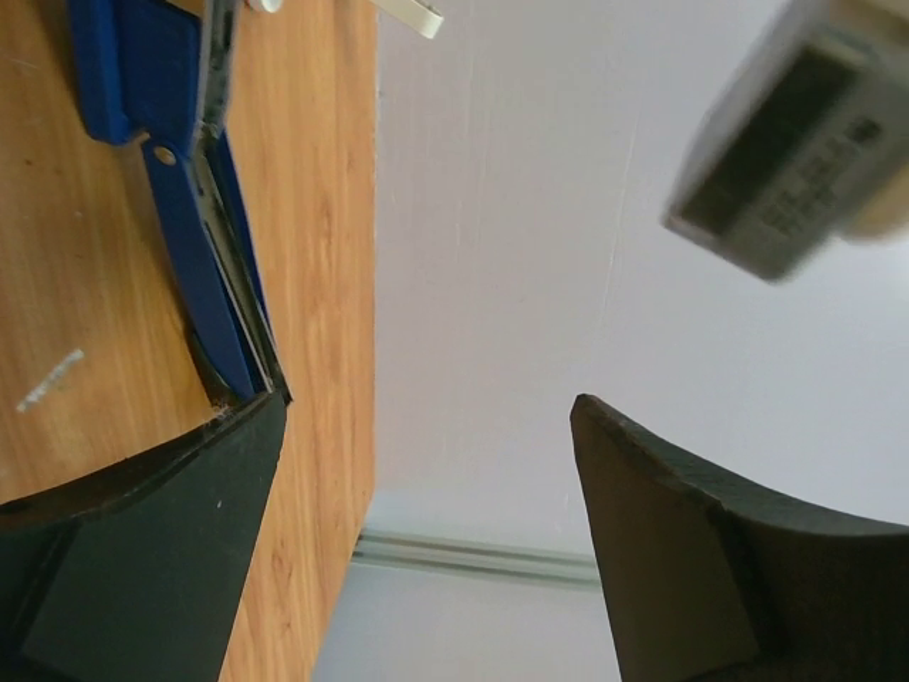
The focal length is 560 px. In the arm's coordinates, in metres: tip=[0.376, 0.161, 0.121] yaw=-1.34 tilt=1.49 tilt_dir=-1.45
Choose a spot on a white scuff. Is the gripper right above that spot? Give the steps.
White scuff: at (39, 391)
Going straight down, the gripper lands at: (45, 379)
Error right in the picture ≈ -0.003 m
Error up in the picture ≈ 0.000 m
Picture right, in the arm's axes = (cos(yaw), sin(yaw)) = (cos(-1.34), sin(-1.34)) = (0.229, -0.973)
Picture up, in the arm's axes = (-sin(yaw), cos(yaw)) = (0.973, 0.229)
Move = error right × picture right + error up × picture up = -0.003 × (0.229, -0.973) + 0.000 × (0.973, 0.229) = (-0.001, 0.003) m
Goal = tip + move = (0.376, 0.161) + (-0.001, 0.003) = (0.375, 0.164) m
Length of the move = √((-0.001)² + 0.003²) = 0.003 m
Lined up (within 0.02 m)? 0.003 < 0.02, so yes
